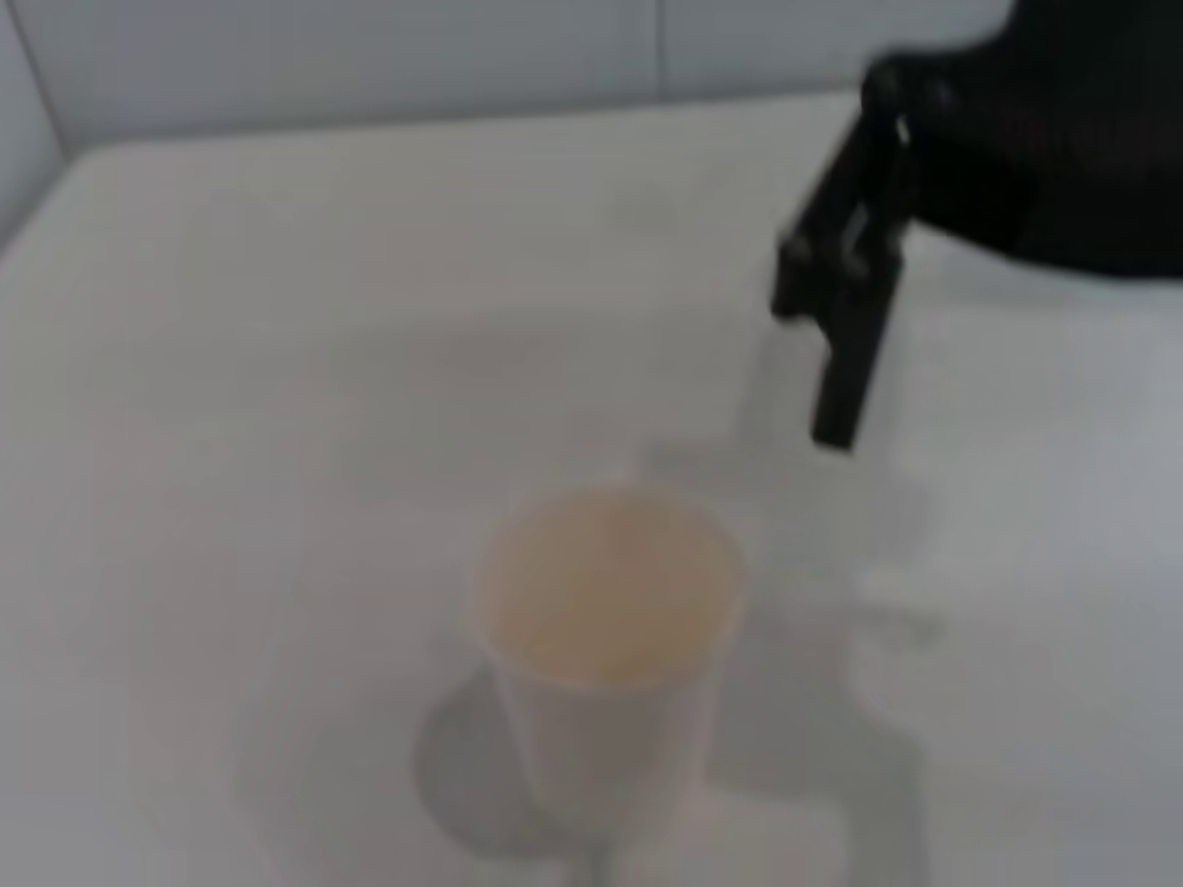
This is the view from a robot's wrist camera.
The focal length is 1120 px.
the translucent whitish cup z-depth: 33 cm
the translucent whitish cup major axis length: 10 cm
the translucent whitish cup width, estimated: 6 cm
